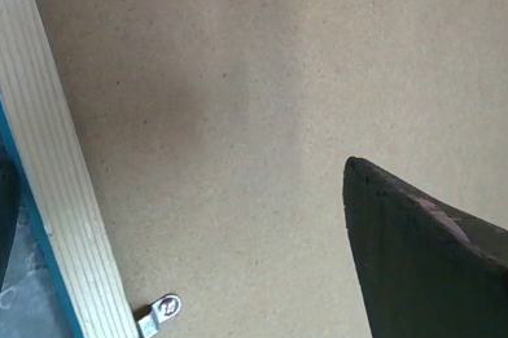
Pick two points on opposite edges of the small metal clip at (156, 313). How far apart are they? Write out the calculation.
Real span: about 1.6 cm
Edges: (138, 331), (176, 295)
Apparent span = sqrt((176 - 138)^2 + (331 - 295)^2) = 52 px
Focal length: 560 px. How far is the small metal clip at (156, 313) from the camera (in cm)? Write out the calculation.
Depth = focal length * real span / apparent span = 560 * 1.6 / 52 = 17.2 cm
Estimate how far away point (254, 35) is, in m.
0.17
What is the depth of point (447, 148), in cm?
23.2
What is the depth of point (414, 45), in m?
0.21
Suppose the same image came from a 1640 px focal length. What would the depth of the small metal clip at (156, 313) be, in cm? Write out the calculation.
Depth = focal length * real span / apparent span = 1640 * 1.6 / 52 = 50.5 cm
